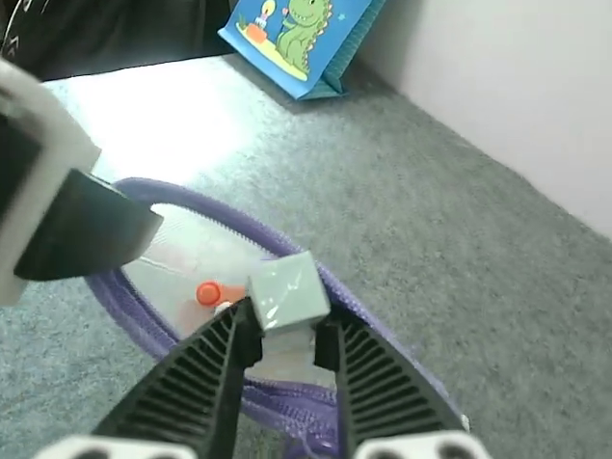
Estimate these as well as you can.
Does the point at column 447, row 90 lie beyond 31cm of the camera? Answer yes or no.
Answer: yes
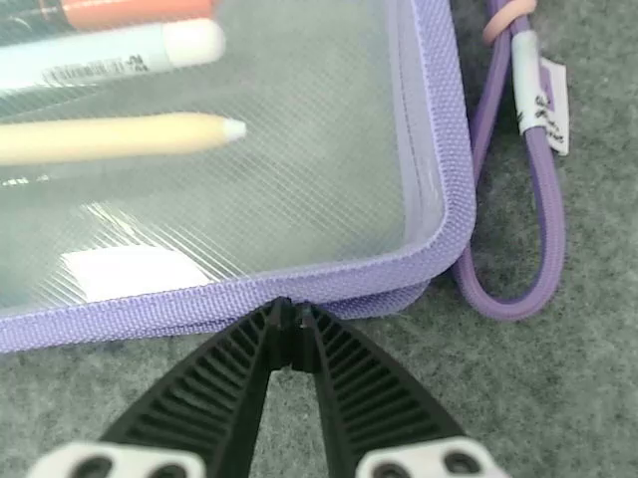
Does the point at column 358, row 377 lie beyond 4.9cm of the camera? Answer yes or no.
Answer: yes
